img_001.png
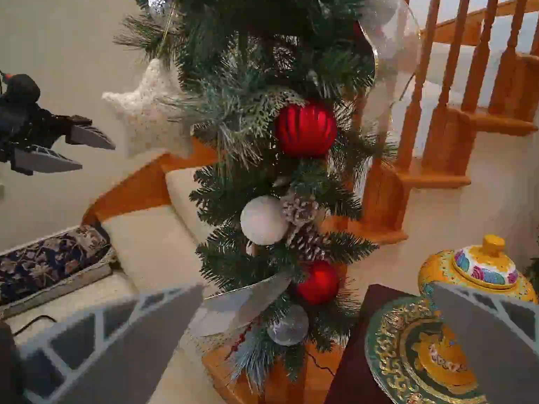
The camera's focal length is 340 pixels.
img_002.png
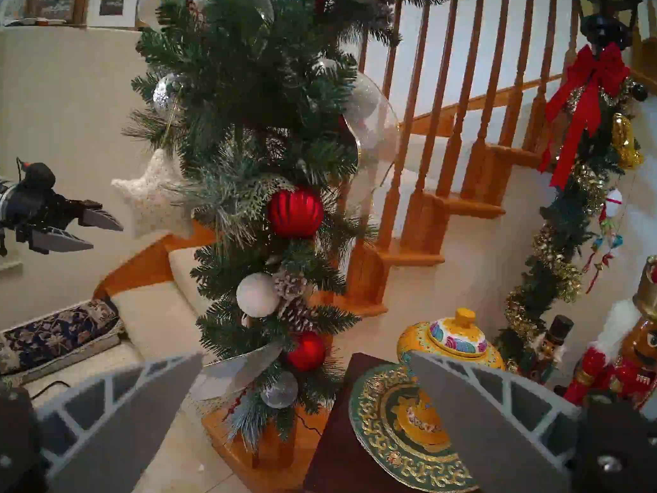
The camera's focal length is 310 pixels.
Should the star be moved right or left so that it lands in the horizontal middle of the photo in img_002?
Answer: right
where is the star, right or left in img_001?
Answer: left
